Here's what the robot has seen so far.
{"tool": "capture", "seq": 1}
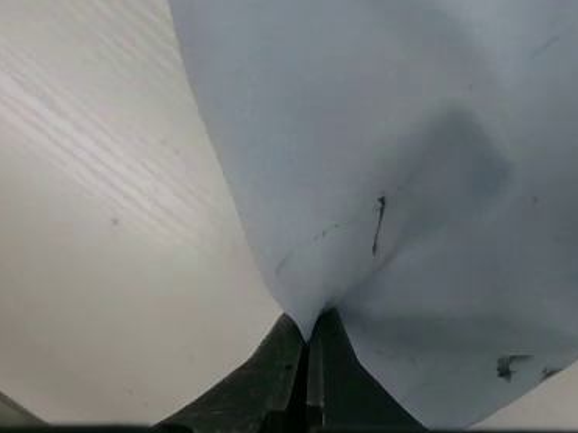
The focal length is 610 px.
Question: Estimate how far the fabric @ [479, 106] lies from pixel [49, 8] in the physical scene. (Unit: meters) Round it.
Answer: 0.13

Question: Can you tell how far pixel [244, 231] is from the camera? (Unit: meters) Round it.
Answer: 0.20

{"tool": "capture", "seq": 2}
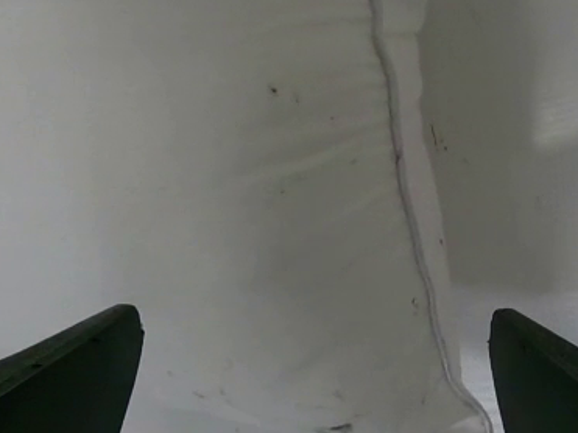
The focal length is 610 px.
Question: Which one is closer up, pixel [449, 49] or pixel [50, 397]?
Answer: pixel [50, 397]

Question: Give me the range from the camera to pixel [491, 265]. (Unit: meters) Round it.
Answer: 0.28

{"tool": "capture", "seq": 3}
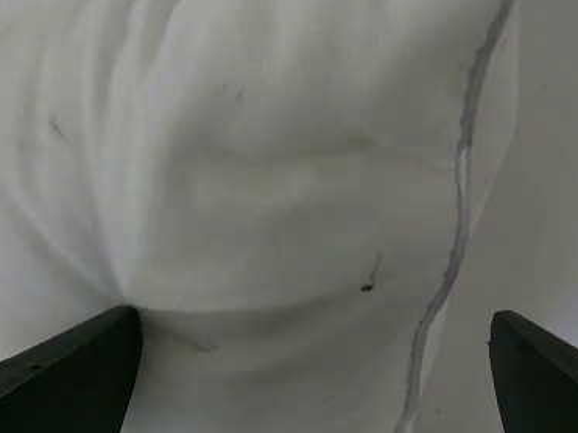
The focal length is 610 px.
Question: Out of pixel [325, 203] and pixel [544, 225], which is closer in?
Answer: pixel [325, 203]

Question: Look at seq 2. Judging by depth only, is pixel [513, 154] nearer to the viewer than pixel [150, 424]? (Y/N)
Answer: Y

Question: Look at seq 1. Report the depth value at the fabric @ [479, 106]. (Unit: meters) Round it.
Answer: 0.18

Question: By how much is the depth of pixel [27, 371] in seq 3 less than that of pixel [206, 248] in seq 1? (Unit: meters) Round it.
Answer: 0.11

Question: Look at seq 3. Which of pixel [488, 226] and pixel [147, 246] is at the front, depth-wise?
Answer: pixel [147, 246]

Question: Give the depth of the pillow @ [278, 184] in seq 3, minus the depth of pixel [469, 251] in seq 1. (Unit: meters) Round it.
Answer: -0.06

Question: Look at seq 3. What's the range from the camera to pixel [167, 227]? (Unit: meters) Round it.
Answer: 0.14

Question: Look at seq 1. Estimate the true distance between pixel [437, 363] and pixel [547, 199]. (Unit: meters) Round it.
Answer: 0.06

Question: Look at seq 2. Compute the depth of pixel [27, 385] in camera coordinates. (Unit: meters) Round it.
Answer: 0.10

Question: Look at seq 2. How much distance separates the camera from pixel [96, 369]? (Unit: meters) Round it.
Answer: 0.13

